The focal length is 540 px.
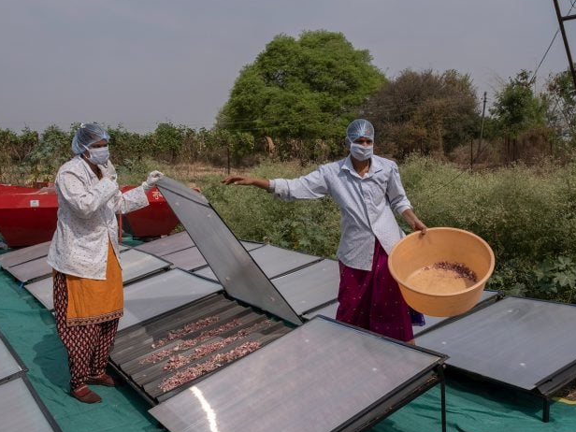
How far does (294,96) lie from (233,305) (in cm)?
3004

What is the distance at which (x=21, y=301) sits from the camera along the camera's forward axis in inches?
253

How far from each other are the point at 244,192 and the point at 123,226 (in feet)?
7.69

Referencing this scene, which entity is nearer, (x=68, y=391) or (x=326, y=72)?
(x=68, y=391)

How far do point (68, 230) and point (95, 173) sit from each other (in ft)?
1.35

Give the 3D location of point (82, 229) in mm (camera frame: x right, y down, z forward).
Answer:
(-1316, 87, 3564)

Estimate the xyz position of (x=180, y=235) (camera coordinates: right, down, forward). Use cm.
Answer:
(-153, 28, 788)

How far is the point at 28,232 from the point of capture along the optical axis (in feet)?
28.4

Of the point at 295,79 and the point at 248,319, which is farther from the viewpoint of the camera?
the point at 295,79

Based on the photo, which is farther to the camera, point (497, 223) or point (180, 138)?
point (180, 138)

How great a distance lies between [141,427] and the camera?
3.44m

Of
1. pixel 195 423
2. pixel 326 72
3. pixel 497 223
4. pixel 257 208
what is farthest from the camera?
pixel 326 72

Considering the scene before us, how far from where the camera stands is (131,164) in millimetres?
20433

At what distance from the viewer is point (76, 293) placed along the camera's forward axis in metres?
3.60

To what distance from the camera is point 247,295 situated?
4710mm

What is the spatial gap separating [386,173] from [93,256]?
198 centimetres

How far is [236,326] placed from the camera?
178 inches

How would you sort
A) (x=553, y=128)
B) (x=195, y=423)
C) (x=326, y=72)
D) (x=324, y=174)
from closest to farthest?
(x=195, y=423) → (x=324, y=174) → (x=553, y=128) → (x=326, y=72)

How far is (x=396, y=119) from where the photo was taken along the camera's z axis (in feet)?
90.4

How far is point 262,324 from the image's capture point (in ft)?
14.8

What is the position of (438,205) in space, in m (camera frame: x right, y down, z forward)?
(1.83, -0.13, 6.52)

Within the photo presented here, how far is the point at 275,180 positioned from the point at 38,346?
2.91 metres

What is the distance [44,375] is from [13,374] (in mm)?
930
